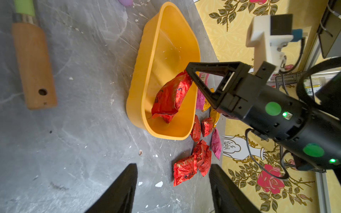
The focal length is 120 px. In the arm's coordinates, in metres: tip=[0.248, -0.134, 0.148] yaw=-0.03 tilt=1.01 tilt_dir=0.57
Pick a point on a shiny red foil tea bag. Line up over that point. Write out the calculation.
Shiny red foil tea bag: at (171, 96)
Spot straight below the gripper: (96, 141)
Error right in the picture ≈ 0.084 m
Error up in the picture ≈ 0.066 m
Picture right, in the arm's axes = (cos(yaw), sin(yaw)) = (cos(-0.03), sin(-0.03)) = (1.000, -0.030)
Picture up, in the arm's axes = (-sin(yaw), cos(yaw)) = (0.030, 1.000)
Move = error right · picture right + error up · picture up = 0.084 · (1.000, -0.030) + 0.066 · (0.030, 1.000) = (0.086, 0.063) m
Target = tip + move = (0.248, -0.134) + (0.086, 0.063) = (0.334, -0.071) m
Length of the move = √(0.086² + 0.063²) = 0.107 m
Lined up already (within 0.02 m)? 0.107 ≥ 0.02, so no
